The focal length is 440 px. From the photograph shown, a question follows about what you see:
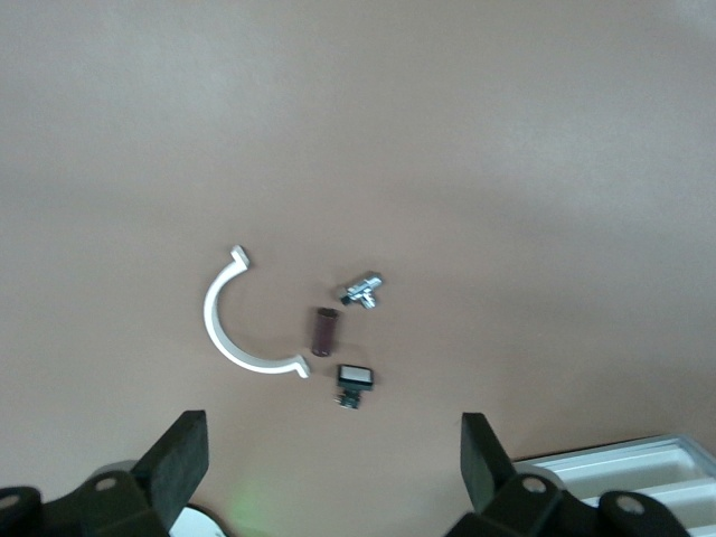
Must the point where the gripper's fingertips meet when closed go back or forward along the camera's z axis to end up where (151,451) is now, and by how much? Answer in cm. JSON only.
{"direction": "back", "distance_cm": 4.2}

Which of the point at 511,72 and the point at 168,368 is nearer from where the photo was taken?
the point at 511,72

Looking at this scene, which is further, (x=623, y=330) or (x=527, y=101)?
(x=623, y=330)

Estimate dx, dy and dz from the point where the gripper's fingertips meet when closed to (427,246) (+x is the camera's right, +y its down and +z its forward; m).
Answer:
(0.097, -0.097, 0.403)

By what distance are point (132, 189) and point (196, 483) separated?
19.24 inches

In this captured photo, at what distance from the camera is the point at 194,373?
616mm

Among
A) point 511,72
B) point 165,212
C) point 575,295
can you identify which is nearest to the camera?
point 511,72

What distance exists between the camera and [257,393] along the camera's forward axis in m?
0.629

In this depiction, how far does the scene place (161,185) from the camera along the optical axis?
21.04 inches

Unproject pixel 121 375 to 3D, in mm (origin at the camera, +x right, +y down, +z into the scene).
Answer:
(-343, 146, 615)

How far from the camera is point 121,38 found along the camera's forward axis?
0.484 meters

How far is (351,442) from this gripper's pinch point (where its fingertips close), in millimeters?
532

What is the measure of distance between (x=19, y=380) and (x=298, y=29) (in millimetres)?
611

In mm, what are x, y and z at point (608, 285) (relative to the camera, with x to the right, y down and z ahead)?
(338, 17, 590)

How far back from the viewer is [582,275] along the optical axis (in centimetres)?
58.5

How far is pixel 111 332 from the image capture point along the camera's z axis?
0.594 metres

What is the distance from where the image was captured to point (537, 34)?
493 millimetres

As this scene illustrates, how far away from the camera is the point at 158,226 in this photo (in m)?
0.550

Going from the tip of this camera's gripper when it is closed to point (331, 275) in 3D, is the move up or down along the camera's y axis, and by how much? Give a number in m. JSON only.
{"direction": "up", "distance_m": 0.059}

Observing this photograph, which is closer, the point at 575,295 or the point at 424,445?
the point at 575,295

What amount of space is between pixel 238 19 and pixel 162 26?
0.086 metres

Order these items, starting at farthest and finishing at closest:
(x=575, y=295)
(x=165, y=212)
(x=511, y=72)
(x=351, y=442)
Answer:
(x=351, y=442), (x=575, y=295), (x=165, y=212), (x=511, y=72)

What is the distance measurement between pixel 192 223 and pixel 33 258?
21.8 cm

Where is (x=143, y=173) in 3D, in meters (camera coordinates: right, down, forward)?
(-0.268, -0.122, 0.530)

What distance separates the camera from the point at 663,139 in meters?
0.532

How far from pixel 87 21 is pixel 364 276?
1.413 feet

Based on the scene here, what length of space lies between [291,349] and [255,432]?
151 millimetres
